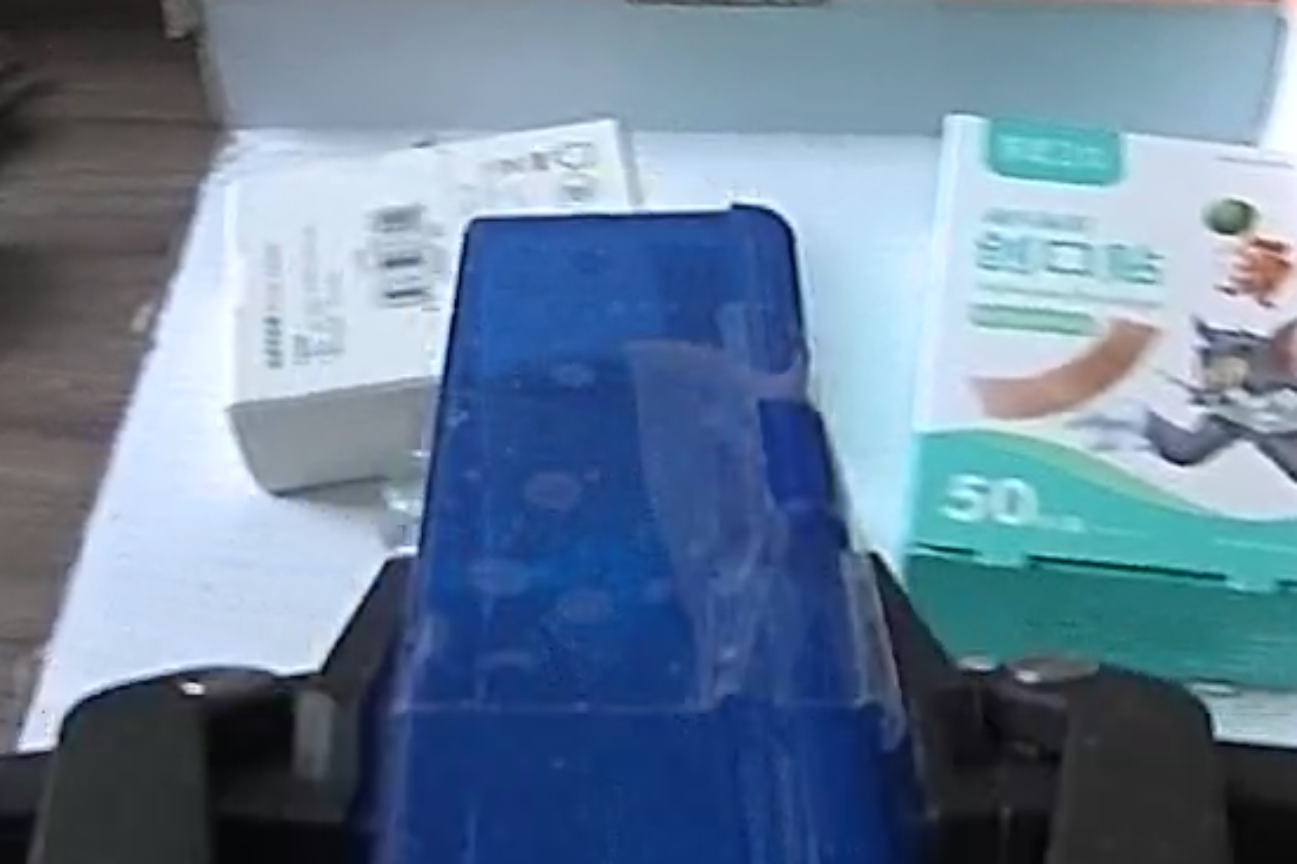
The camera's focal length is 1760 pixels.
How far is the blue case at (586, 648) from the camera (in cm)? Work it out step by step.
Real span ≈ 3.0 cm
Edge pixels: (399, 652), (886, 643)
Apparent span = sqrt((886 - 399)^2 + (652 - 643)^2) = 487 px
Distance = focal length * real span / apparent span = 1760 * 3.0 / 487 = 10.8 cm
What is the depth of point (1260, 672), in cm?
25.6
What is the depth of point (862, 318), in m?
0.33
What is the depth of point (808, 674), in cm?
10.1
